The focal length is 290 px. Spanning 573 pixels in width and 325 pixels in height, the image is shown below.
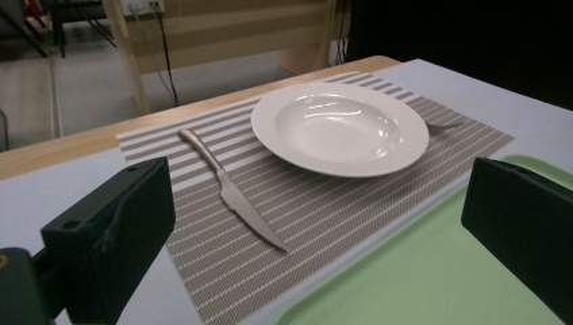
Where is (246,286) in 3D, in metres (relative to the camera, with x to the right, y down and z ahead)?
(-0.031, 0.096, 0.228)

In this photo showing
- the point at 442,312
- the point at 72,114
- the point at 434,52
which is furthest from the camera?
the point at 72,114

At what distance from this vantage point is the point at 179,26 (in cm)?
139.8

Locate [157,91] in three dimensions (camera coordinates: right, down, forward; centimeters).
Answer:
(-89.5, -49.5, 202.9)

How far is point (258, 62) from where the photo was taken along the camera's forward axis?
2571mm

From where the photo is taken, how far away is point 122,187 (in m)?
0.069

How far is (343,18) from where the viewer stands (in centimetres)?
191.9

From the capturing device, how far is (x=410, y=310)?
8.40 inches

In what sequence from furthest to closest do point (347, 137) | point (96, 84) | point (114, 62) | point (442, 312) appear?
point (114, 62) > point (96, 84) > point (347, 137) > point (442, 312)

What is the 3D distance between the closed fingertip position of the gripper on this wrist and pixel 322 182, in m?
0.215

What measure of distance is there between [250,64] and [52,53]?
179.2 centimetres

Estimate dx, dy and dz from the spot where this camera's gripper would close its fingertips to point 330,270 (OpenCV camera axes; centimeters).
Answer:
(2.6, 8.6, 12.9)

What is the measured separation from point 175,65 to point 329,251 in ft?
4.847

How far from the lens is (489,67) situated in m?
1.034

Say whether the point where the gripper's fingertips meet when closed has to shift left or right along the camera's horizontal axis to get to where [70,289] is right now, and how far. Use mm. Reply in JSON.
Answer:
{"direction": "left", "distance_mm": 52}

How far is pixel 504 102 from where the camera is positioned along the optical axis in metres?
0.493

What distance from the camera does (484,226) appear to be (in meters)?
0.087

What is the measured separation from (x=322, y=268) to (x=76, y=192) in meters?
0.259

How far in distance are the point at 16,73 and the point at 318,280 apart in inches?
117.93

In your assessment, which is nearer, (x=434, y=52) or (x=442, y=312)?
(x=442, y=312)

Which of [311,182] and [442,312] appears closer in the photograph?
[442,312]

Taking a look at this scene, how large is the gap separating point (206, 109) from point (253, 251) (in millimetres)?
310

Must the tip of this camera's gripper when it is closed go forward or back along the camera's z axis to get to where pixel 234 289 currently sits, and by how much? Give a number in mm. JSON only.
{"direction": "forward", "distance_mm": 114}

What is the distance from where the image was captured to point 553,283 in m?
0.069

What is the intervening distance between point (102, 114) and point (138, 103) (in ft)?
1.002

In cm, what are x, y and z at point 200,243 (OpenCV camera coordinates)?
(-7.5, 7.0, 25.7)

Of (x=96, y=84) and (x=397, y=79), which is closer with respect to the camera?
(x=397, y=79)
